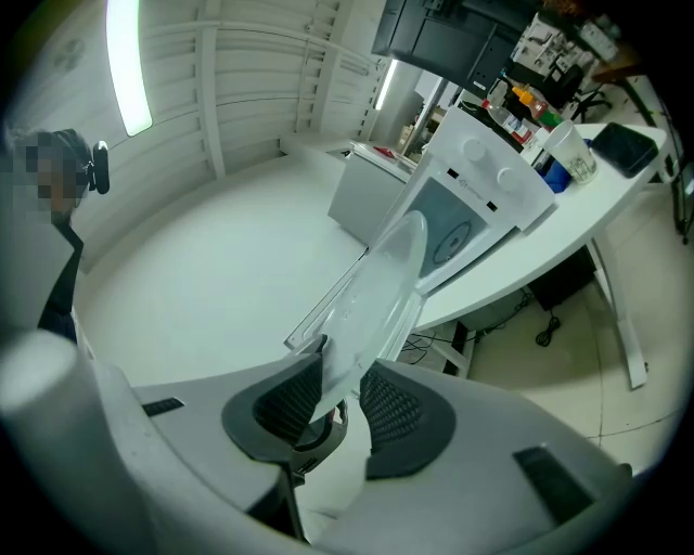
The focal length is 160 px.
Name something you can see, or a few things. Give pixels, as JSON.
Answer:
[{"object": "desk", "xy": [575, 228]}]

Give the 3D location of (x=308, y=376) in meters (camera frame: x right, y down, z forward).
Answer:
(-0.023, 0.061, 0.089)

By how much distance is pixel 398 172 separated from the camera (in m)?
0.820

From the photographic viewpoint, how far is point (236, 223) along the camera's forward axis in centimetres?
108.6

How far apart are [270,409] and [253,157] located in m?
2.394

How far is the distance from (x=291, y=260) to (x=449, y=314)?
0.937 m

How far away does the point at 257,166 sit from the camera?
1561 mm

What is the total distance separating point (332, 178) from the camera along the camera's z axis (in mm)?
1657

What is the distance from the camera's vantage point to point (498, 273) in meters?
0.270

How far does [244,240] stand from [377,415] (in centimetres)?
124.8

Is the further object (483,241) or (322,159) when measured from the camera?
(322,159)

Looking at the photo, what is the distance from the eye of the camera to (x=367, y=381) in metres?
0.095

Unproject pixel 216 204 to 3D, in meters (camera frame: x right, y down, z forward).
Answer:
(-1.128, -0.624, 1.143)

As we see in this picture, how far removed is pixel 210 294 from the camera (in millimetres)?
801

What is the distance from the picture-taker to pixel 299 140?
164.3 cm

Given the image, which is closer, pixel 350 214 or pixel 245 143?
pixel 350 214

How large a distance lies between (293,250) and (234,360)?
0.747 m

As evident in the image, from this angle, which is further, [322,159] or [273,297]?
[322,159]
